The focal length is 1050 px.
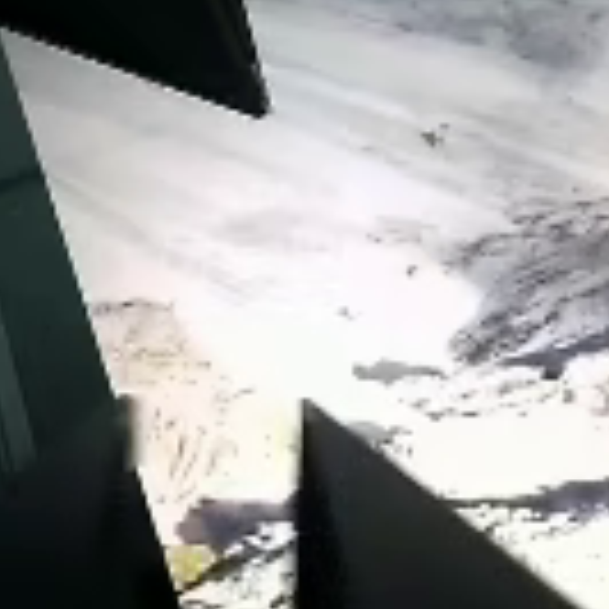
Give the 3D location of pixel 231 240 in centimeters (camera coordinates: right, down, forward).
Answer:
(-3.6, -3.2, 52.0)

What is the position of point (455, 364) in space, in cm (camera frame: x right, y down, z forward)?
(6.5, 2.6, 46.2)

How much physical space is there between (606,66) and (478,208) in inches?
4.32

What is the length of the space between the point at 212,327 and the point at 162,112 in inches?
5.95

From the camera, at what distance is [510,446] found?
17.16 inches

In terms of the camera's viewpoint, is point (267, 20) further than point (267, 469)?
Yes

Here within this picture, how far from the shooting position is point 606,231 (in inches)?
19.32

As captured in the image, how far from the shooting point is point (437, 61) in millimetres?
569

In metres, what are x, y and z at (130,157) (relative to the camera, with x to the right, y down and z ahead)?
(-0.094, -0.079, 0.563)

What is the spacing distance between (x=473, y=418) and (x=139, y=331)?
0.16m

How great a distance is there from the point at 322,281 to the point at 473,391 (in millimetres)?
91

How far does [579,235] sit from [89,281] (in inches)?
9.19

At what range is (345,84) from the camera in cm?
57.0

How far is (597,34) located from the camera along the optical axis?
1.847ft

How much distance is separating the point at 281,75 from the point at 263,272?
0.13 m

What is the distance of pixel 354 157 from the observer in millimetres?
539

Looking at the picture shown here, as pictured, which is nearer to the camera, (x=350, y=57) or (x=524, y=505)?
(x=524, y=505)

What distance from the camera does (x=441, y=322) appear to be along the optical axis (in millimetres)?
475

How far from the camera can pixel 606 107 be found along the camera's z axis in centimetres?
53.4

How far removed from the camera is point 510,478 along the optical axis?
42.8 cm
